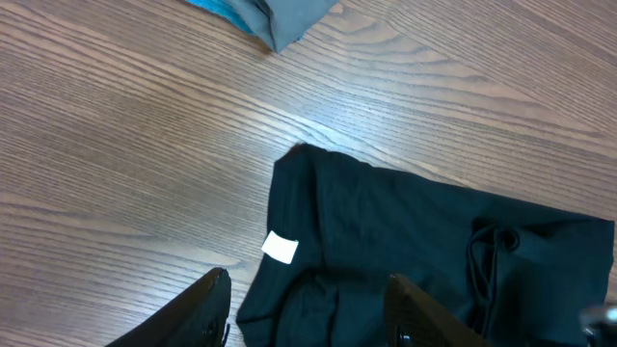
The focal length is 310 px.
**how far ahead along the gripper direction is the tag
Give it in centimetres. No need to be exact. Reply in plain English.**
I'd say 19 cm.

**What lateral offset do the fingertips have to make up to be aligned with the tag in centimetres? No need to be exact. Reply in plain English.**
3 cm to the left or so.

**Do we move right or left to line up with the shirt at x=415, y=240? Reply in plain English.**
Easy: right.

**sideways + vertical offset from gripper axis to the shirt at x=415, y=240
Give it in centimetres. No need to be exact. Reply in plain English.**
It's 12 cm to the right and 15 cm down.

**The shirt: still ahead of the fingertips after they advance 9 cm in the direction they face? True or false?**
true

